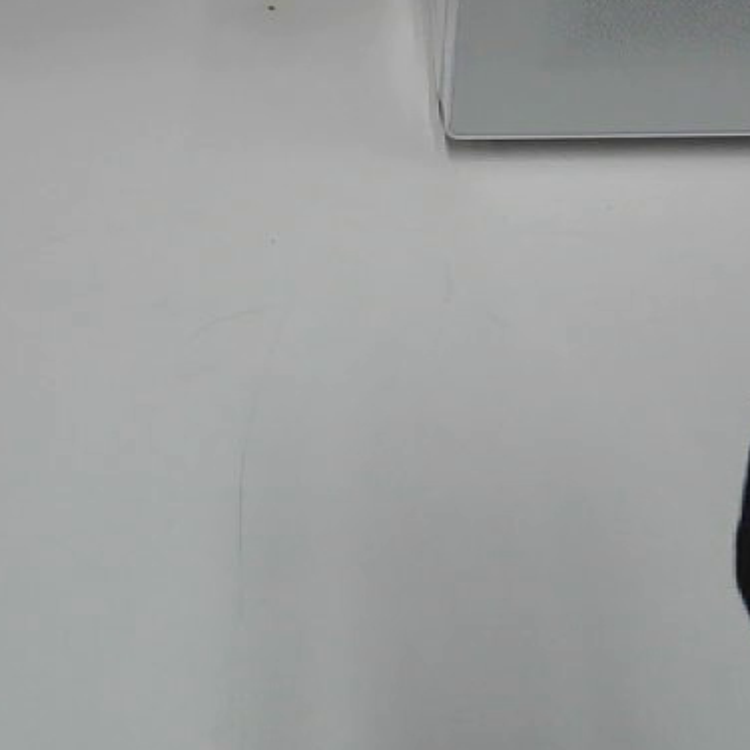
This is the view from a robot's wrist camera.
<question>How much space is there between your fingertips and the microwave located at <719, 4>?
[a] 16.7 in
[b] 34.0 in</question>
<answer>[a] 16.7 in</answer>
